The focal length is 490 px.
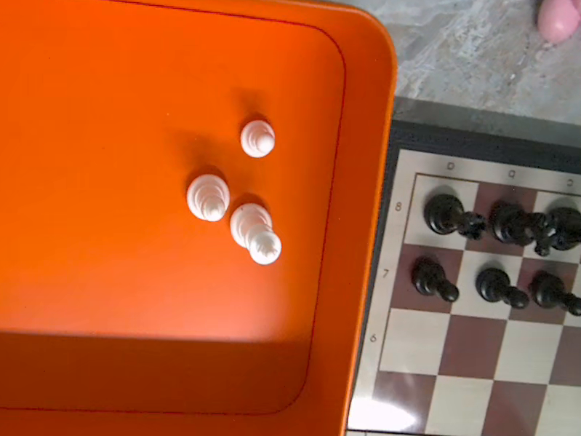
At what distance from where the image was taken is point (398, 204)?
23.8 centimetres

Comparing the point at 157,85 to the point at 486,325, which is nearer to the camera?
the point at 157,85

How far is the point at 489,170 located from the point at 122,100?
173mm

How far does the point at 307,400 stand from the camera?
0.253 metres

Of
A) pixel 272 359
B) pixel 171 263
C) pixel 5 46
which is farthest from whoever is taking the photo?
pixel 272 359

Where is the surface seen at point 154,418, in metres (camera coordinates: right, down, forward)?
(-0.069, 0.092, 0.240)

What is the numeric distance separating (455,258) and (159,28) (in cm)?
17.1

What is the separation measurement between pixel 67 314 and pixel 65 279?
1.6 cm

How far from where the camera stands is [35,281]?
0.216 meters

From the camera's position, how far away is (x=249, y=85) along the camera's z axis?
0.725 feet

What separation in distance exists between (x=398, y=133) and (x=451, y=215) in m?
0.041

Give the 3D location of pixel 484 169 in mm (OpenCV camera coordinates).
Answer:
(88, -22, 245)

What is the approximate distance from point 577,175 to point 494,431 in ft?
0.423

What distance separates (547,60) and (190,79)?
0.176 m

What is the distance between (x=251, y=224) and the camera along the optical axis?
0.721 ft

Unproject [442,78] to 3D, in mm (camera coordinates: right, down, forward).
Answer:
(71, -63, 247)

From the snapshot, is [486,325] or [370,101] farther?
[486,325]

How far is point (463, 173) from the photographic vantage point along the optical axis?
243 millimetres

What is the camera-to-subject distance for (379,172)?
0.185m

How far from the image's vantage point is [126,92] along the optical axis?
0.208 meters

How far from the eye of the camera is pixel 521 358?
0.273 m

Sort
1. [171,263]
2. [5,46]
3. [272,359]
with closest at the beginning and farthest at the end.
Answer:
[5,46] < [171,263] < [272,359]

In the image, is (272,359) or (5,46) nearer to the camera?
(5,46)
